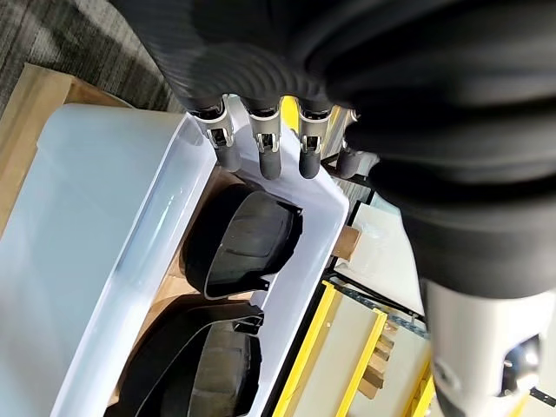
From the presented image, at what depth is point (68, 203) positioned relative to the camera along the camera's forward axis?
0.887ft

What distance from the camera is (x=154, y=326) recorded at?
0.290 m

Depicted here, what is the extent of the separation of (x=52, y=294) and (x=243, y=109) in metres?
0.247

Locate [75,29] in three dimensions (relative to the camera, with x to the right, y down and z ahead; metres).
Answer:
(-0.354, -0.332, 0.456)

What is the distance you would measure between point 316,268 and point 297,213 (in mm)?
141

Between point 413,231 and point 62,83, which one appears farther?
point 62,83

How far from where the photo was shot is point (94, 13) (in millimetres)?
468

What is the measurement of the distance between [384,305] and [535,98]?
5.428ft

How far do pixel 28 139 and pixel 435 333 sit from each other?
49.1cm

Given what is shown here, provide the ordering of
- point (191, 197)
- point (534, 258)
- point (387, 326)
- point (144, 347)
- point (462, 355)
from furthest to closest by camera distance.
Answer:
point (387, 326)
point (144, 347)
point (191, 197)
point (462, 355)
point (534, 258)

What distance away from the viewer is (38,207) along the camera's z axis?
300mm

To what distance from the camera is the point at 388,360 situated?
55.81 inches

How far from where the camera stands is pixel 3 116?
1.340 feet

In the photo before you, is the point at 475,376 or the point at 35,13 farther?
the point at 35,13

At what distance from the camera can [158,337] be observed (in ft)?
0.930

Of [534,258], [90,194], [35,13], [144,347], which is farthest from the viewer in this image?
[35,13]

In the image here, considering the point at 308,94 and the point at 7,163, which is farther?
the point at 7,163

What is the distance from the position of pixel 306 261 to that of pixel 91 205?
1.197ft

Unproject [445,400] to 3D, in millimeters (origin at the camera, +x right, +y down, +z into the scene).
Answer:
(51, 56, 86)

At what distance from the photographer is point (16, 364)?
0.859ft

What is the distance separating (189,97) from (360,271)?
1.671 m

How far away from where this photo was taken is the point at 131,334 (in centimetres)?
17.3

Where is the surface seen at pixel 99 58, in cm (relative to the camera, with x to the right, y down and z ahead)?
(-33.8, -30.7, 49.7)
